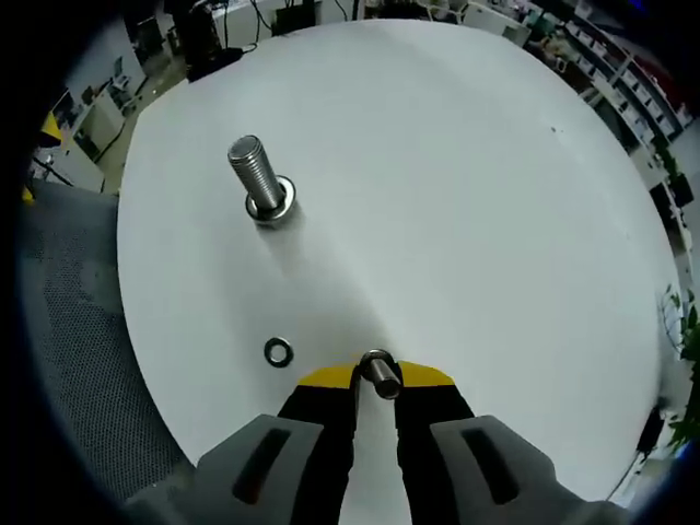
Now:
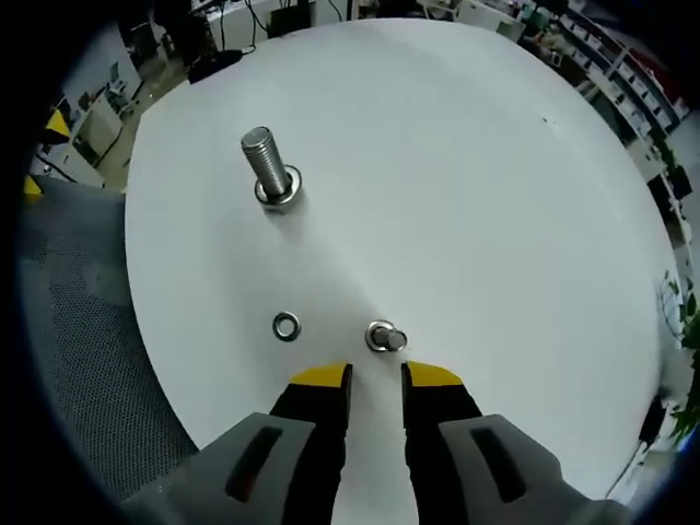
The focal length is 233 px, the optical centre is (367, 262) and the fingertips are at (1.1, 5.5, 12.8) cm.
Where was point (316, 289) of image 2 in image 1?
[311, 311]
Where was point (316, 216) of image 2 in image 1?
[312, 231]
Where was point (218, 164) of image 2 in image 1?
[210, 171]
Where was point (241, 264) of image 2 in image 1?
[232, 281]
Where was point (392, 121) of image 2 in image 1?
[394, 128]
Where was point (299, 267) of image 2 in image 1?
[292, 287]
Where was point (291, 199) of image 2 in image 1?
[284, 214]
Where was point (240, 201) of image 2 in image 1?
[232, 212]
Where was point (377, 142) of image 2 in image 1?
[379, 150]
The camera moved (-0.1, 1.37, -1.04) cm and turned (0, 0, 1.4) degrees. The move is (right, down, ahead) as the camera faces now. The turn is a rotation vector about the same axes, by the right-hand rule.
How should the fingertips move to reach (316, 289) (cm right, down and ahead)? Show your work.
Same point in image 1: (311, 311)
Lens distortion: too large to triangulate
Depth by eye ≈ 14.9 cm
Right of the camera = (x − centre x) × depth / focal length = (316 − 367) × 14.9 / 233 = -3.3 cm
Down from the camera = (y − centre y) × depth / focal length = (289 − 262) × 14.9 / 233 = 1.7 cm
Offset = (right, down, depth) − fingertips = (-3.3, 1.7, 14.9) − (1.1, 5.5, 12.8) = (-4.4, -3.8, 2.1) cm
Between the fingers? no
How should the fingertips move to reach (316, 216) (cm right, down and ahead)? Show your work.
Same point in image 1: (312, 231)
Lens distortion: too large to triangulate
Depth by eye ≈ 16.4 cm
Right of the camera ≈ -3.7 cm
Down from the camera ≈ -3.4 cm
Offset = (right, down, depth) − fingertips = (-3.7, -3.4, 16.4) − (1.1, 5.5, 12.8) = (-4.8, -8.9, 3.6) cm
Between the fingers? no
